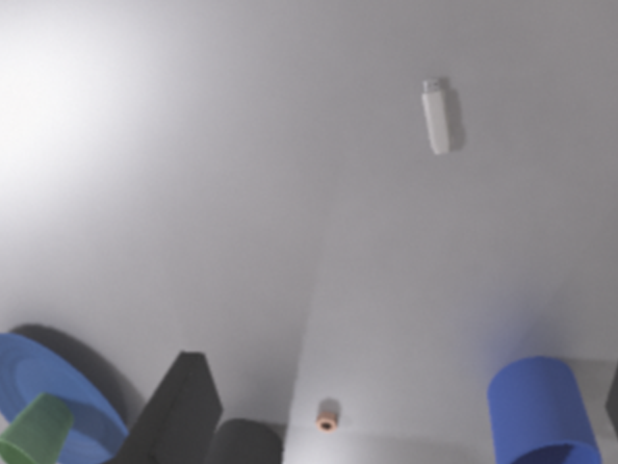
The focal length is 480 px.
Any idea how far the nut at (327, 423) is from the plate at (36, 375), in cm? Just the number. Answer: 31
Distance of the nut at (327, 423) from the lens, in cm? Just the number. Answer: 37
Relative to the camera, is the mug at (539, 419) nearer than the plate at (36, 375)? Answer: yes
Let me know the depth of the surface at (275, 304). Answer in cm. Just the number. Answer: 33
i need the depth for the plug at (438, 117)
Answer in cm. Just the number. Answer: 24
Using depth, how far is the plug at (438, 117) from the mug at (539, 419), in cm? Just the number. Answer: 19
